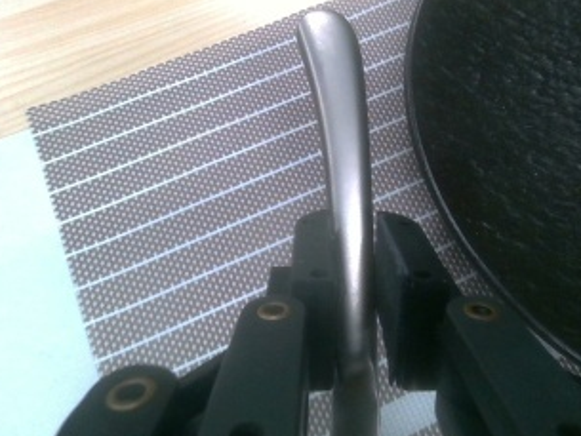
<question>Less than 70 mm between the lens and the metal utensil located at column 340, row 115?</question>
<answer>No</answer>
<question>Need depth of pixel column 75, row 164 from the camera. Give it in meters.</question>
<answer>0.157 m or so.</answer>
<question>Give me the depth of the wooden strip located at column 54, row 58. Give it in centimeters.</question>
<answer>Roughly 18.9 cm from the viewpoint.</answer>
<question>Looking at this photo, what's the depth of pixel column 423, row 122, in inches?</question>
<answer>Its depth is about 5.1 in.</answer>
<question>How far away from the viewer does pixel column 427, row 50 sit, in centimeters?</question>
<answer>About 13.8 cm from the camera.</answer>
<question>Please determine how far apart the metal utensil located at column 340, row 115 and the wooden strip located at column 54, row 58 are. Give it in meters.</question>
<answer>That's roughly 0.155 m.</answer>
